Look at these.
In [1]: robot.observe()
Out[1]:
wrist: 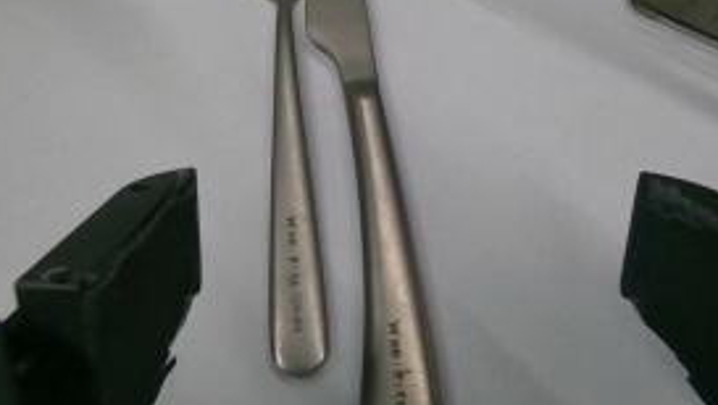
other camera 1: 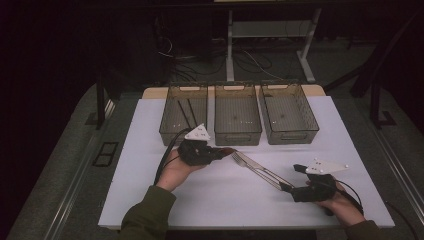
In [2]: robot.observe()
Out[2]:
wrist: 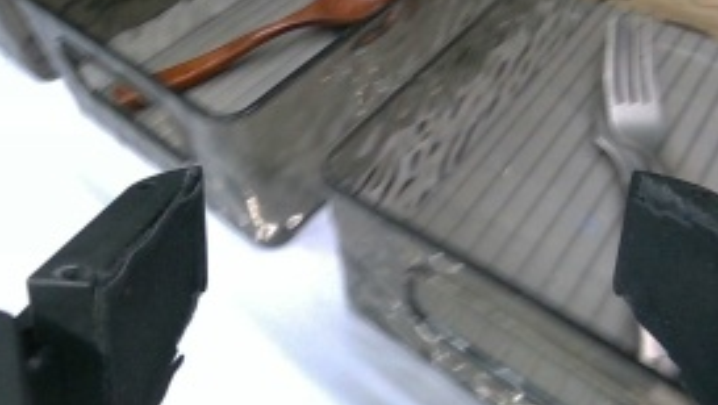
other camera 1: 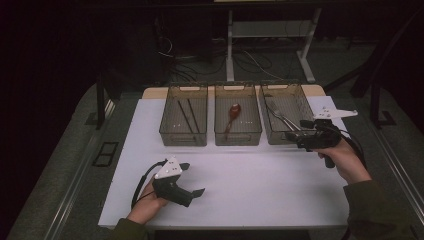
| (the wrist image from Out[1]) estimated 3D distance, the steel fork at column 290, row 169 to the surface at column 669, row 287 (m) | 0.097 |
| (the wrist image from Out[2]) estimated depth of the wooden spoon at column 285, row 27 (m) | 0.307 |
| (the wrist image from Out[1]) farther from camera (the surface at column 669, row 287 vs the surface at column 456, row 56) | surface at column 456, row 56 |
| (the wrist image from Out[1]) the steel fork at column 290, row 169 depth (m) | 0.156 |
